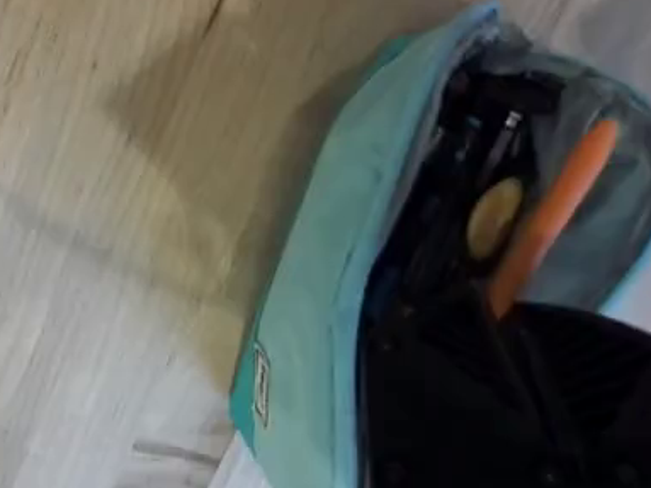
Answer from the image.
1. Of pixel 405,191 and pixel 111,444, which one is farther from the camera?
Pixel 111,444 sits farther back.
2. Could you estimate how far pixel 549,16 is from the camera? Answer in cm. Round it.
It's about 28 centimetres away.
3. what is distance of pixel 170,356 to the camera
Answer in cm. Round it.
Roughly 30 centimetres from the viewpoint.
